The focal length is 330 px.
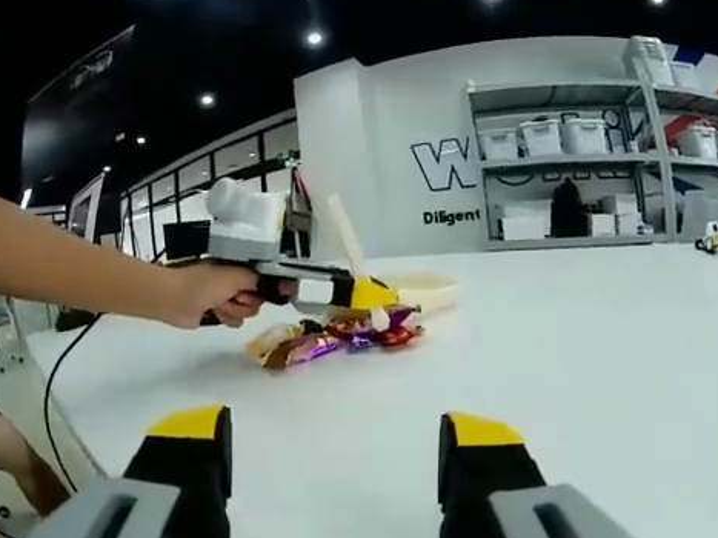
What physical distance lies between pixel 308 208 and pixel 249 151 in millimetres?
1786

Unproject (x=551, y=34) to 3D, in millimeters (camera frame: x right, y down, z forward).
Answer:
(1817, -2101, 1972)

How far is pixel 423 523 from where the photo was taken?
0.10 m

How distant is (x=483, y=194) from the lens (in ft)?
6.54

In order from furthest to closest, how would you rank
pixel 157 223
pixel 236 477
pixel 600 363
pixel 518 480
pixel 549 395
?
pixel 157 223 → pixel 600 363 → pixel 549 395 → pixel 236 477 → pixel 518 480

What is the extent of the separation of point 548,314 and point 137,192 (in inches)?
251.85

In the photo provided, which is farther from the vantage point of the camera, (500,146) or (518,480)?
(500,146)

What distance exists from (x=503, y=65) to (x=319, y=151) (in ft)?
6.22

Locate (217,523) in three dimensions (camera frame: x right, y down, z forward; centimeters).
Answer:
(-3.3, 6.4, 5.6)

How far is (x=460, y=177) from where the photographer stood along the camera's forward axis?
2.62 m

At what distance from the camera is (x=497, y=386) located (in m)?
0.21

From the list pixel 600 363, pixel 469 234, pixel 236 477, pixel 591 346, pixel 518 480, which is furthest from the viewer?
pixel 469 234

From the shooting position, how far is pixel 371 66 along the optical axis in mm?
2740

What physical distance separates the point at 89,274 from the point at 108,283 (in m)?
0.02

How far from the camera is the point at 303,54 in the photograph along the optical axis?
272.0 cm

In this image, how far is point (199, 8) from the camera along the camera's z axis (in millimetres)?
1745

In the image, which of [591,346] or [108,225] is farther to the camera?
[108,225]

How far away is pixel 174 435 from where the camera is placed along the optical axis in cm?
7.7

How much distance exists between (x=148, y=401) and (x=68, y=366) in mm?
191

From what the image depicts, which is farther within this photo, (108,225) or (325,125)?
(325,125)

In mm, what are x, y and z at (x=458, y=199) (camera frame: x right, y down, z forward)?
(866, -595, 2654)

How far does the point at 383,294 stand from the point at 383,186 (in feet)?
8.91

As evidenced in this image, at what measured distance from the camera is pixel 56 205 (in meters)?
3.75
